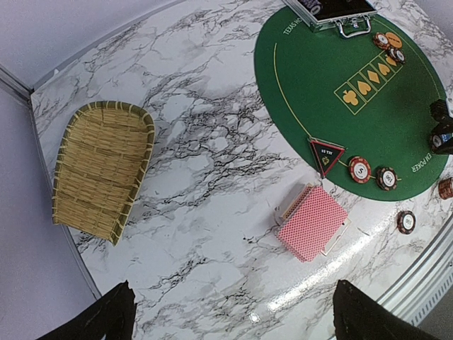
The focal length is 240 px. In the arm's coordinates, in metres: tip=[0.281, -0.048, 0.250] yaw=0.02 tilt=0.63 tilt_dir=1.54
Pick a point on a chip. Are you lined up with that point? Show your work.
Chip: pixel (359, 166)
Going straight down, the gripper lands at: (228, 245)
Offset right in the picture ≈ 0.212 m
Offset up in the picture ≈ 0.111 m
Picture right, in the arm's axes = (cos(yaw), sin(yaw)) = (cos(0.02), sin(0.02)) = (1.000, 0.020)
Picture up, in the arm's axes = (-sin(yaw), cos(yaw)) = (-0.020, 1.000)
Move = offset right · picture right + offset up · picture up = 0.212 · (1.000, 0.020) + 0.111 · (-0.020, 1.000) = (0.210, 0.115) m
Goal = tip + move = (0.281, -0.048) + (0.210, 0.115) = (0.491, 0.067) m
Length of the move = √(0.210² + 0.115²) = 0.239 m
Lined up (within 0.02 m)? 0.239 ≥ 0.02, so no
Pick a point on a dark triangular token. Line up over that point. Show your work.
Dark triangular token: pixel (328, 152)
Going straight down, the gripper lands at: (228, 245)
Offset right in the picture ≈ 0.160 m
Offset up in the picture ≈ 0.136 m
Picture right, in the arm's axes = (cos(yaw), sin(yaw)) = (cos(0.02), sin(0.02)) = (1.000, 0.020)
Picture up, in the arm's axes = (-sin(yaw), cos(yaw)) = (-0.020, 1.000)
Move = offset right · picture right + offset up · picture up = 0.160 · (1.000, 0.020) + 0.136 · (-0.020, 1.000) = (0.157, 0.139) m
Goal = tip + move = (0.281, -0.048) + (0.157, 0.139) = (0.438, 0.091) m
Length of the move = √(0.157² + 0.139²) = 0.210 m
Lined up before moving (within 0.02 m)? 0.210 ≥ 0.02, so no
